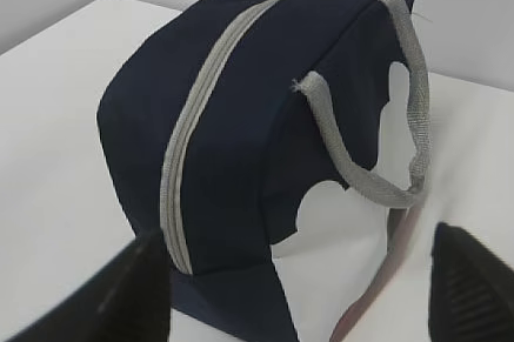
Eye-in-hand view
**what's the forward distance to the zipper at (172,218) from the fingertips along the tool axis
(in centimeters)**
19.2

**Does the zipper at (172,218) appear on the right-hand side relative to the gripper? Return a boolean.**
False

